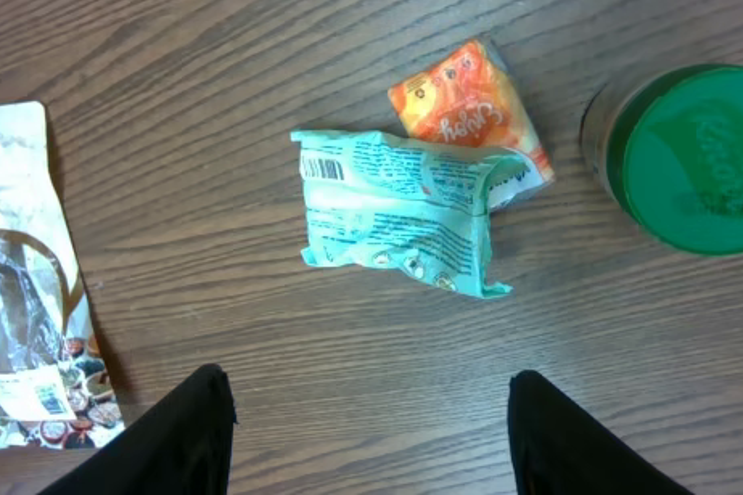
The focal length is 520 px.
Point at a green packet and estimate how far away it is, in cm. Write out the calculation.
Location: (393, 188)
Edge pixels: (393, 268), (410, 140)
Size in pixels = √((410 - 393)² + (268 - 140)²) = 129 px
Actual size ≈ 6.4 cm
Depth = focal length × actual size / size in pixels = 520 × 6.4 / 129 = 25.8 cm
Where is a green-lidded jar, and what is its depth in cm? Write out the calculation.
Location: (706, 140)
Edge pixels: (707, 65), (707, 254)
Size in pixels = 254 - 65 = 189 px
Actual size ≈ 6.5 cm
Depth = focal length × actual size / size in pixels = 520 × 6.5 / 189 = 17.9 cm
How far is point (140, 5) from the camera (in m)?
0.290
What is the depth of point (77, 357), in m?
0.333
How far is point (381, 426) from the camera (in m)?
0.328
